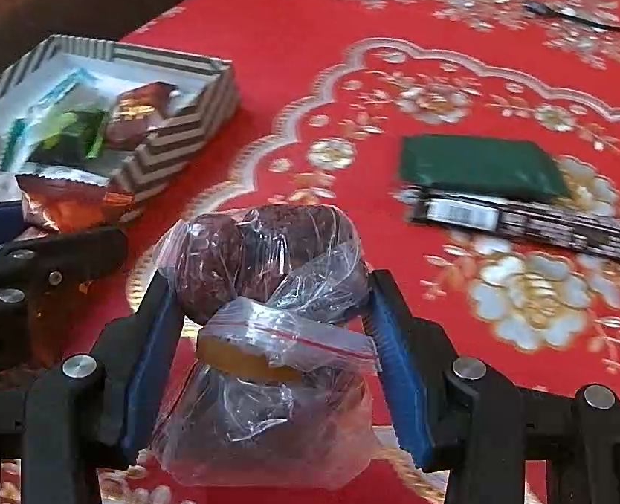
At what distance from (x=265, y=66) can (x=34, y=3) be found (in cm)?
38.4

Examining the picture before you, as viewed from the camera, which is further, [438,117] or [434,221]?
[438,117]

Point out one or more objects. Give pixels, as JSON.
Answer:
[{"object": "clear bag", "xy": [270, 356]}]

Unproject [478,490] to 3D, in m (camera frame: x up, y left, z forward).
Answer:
(-0.034, -0.024, 0.055)

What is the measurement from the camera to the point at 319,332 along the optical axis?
96mm

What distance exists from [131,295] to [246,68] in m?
0.202

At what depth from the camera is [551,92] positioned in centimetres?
27.9

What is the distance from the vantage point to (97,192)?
0.165 m

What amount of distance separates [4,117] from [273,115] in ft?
0.818

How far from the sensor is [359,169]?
0.255m

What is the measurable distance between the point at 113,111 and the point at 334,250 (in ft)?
0.747

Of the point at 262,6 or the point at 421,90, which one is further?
the point at 262,6

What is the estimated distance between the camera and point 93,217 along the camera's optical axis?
0.515ft

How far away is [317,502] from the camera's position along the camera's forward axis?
0.525 feet

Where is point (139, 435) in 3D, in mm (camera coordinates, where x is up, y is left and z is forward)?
(-33, 28, 71)

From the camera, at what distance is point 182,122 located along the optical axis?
0.251 meters

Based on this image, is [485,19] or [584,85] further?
[485,19]

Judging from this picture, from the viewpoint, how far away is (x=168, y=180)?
10.27 inches
